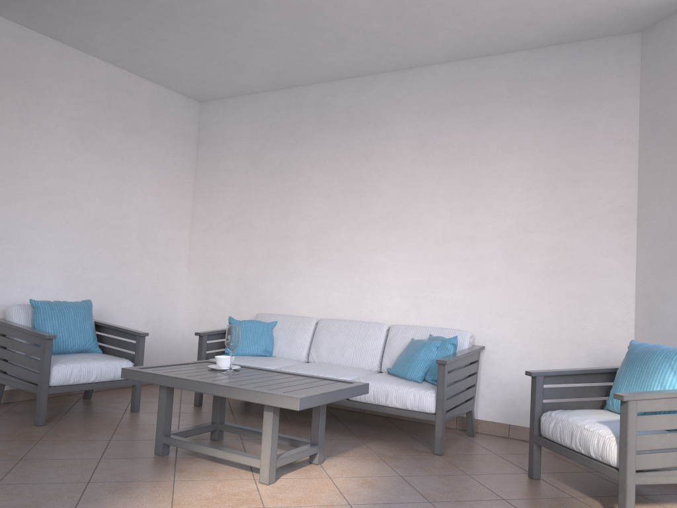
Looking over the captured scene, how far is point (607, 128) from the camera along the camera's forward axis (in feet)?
13.5

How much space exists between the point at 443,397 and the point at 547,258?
133 cm

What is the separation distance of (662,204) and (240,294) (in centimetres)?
365

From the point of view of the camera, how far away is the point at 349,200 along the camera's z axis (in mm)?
5134

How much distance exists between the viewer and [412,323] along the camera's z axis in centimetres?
473

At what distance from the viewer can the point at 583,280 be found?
13.5 ft

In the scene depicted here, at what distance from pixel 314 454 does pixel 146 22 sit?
3.30 m

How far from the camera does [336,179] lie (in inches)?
206

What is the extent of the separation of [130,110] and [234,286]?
189 centimetres

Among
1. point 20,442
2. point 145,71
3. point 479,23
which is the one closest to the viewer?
point 20,442

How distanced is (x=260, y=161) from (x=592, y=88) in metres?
2.99

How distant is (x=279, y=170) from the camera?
556 cm

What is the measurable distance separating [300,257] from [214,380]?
7.48 ft

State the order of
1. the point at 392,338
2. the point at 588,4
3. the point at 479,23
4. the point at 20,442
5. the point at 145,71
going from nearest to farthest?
the point at 20,442 < the point at 588,4 < the point at 479,23 < the point at 392,338 < the point at 145,71

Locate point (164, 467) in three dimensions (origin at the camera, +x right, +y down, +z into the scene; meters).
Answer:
(-0.93, 1.14, 3.13)

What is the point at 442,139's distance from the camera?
4.74 meters

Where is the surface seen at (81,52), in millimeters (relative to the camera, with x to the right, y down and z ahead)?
(-2180, -1709, 4976)

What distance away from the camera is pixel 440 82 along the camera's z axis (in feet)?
15.7

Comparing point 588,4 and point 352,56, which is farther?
point 352,56

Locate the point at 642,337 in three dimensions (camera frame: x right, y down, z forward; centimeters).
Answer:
(199, 55, 384)

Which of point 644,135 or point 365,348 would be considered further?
point 365,348

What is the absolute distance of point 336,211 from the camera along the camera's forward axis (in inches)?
205

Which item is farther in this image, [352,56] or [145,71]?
[145,71]
